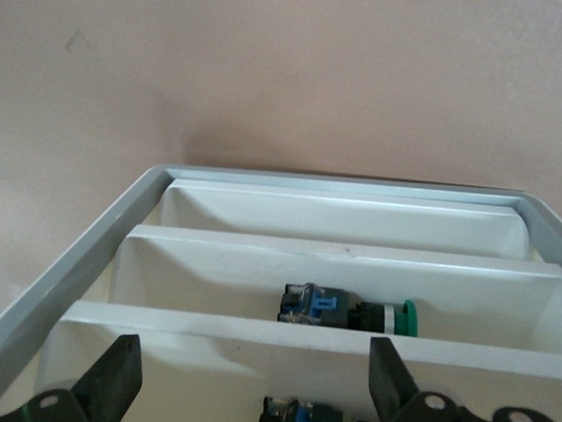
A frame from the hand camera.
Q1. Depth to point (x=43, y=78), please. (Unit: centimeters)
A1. 29.4cm

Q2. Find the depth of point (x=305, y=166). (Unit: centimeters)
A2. 29.7cm

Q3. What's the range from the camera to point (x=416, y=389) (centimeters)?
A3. 11.6cm

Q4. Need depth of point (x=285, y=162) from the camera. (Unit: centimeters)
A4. 29.8cm

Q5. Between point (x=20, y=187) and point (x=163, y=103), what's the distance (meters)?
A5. 0.172m

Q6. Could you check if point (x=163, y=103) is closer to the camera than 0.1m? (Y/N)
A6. N

